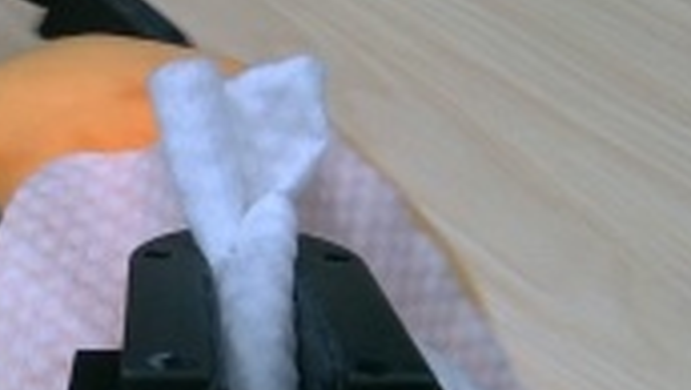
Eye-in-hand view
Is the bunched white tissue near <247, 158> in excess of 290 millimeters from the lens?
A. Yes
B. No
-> B. No
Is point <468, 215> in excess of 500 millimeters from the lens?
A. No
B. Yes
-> A. No
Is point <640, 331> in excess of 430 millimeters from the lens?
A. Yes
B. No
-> B. No
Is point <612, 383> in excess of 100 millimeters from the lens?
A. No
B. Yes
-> B. Yes
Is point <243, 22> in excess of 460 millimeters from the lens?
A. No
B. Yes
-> A. No
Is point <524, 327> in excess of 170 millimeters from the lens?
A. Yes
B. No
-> A. Yes
